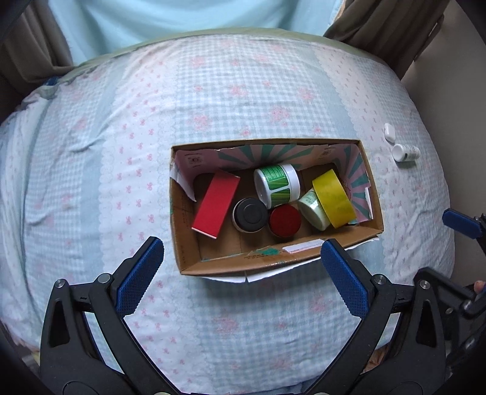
A grasp on the red block requires a jaw opening of about 0.042 metres.
Along its longest axis, the red block measures 0.103 metres.
The yellow tape roll appears at a camera distance of 0.255 metres.
